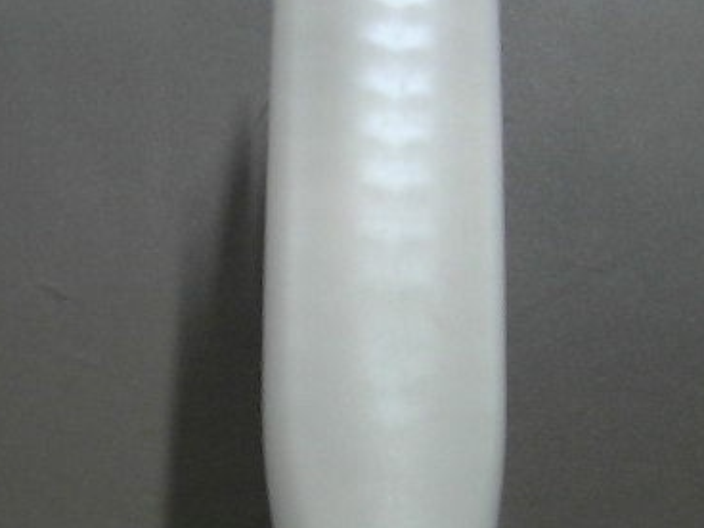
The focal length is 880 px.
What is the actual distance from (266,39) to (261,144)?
0.03 m

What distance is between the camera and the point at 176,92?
25.7cm

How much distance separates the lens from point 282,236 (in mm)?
141

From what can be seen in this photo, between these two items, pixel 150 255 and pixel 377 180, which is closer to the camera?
pixel 377 180

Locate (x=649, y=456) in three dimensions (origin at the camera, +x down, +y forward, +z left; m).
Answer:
(0.053, 0.245, -0.082)

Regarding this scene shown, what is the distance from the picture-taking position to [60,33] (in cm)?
25.8

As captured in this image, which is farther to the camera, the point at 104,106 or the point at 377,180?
the point at 104,106

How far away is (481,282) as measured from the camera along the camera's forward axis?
5.51 inches

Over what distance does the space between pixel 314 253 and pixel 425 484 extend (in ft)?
0.13

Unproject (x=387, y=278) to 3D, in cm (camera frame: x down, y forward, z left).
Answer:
(0.2, 13.5, -0.5)

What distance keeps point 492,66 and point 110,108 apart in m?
0.14

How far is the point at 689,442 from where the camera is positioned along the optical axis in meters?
0.25

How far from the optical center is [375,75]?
14.3 cm

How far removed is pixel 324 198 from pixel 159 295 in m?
0.12

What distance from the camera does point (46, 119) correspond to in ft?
0.83

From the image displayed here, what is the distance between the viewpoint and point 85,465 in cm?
23.5

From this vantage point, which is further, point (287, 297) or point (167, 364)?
point (167, 364)

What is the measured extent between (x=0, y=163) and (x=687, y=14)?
0.669 feet

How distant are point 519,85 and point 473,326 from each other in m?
0.14

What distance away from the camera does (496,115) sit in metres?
0.15

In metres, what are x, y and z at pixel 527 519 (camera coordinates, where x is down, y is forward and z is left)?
(0.070, 0.240, -0.048)
